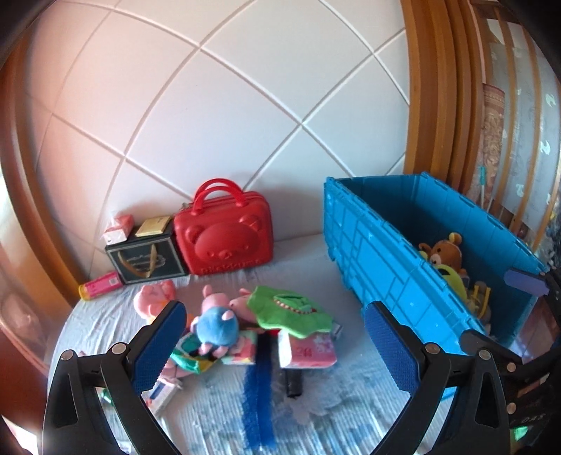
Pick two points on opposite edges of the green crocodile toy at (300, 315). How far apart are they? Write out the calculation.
Actual size ~ 21.0 cm
Edge pixels: (246, 301), (333, 325)
Size in pixels = sqrt((333 - 246)**2 + (325 - 301)**2) = 90 px
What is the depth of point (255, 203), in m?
0.623
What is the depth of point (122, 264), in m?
0.623
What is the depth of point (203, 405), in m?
0.365
